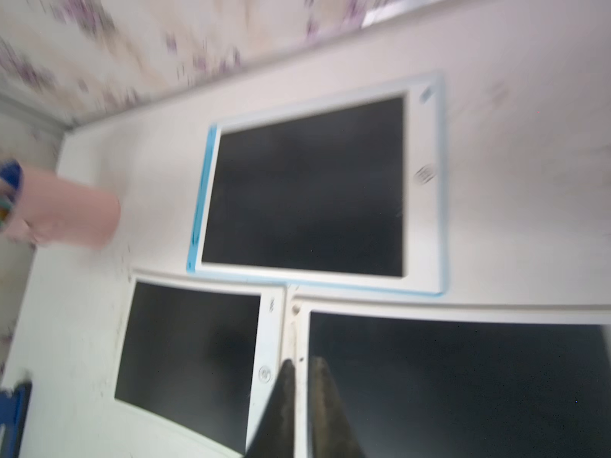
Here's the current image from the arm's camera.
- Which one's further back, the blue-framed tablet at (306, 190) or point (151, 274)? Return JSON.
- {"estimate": "point (151, 274)"}
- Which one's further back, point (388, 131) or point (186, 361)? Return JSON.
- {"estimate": "point (186, 361)"}
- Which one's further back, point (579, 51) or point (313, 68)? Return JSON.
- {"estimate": "point (313, 68)"}
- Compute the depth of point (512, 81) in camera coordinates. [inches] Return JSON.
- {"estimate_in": 8.7}
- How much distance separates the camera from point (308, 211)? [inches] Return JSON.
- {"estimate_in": 10.6}
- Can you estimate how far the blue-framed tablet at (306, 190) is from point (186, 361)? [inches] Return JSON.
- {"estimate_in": 9.0}
